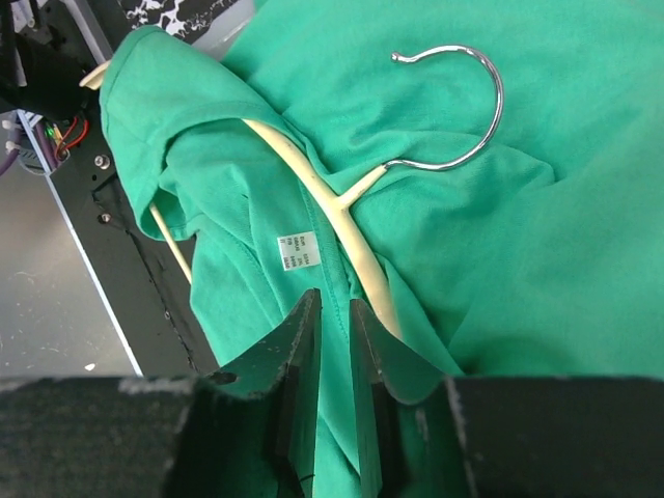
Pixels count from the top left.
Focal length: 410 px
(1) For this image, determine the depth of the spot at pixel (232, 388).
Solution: Approx. 2.7 inches
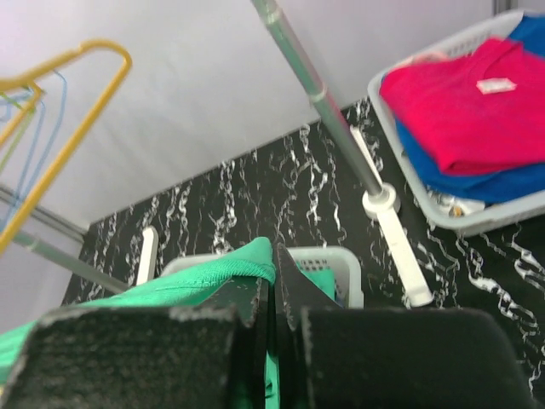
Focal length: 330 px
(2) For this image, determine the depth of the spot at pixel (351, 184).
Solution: Approx. 24.7 inches
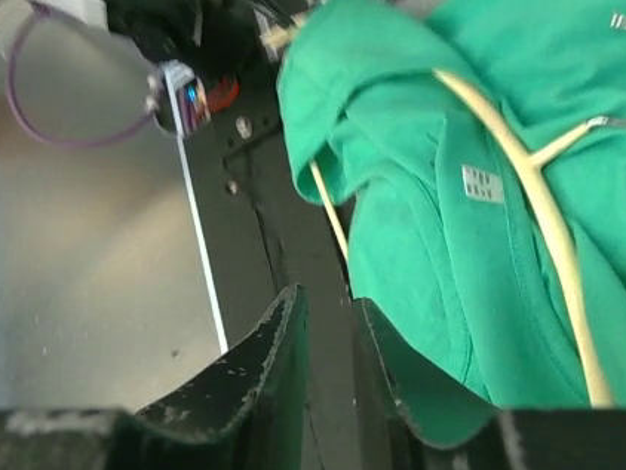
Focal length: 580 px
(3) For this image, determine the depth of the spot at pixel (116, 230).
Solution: Approx. 23.2 inches
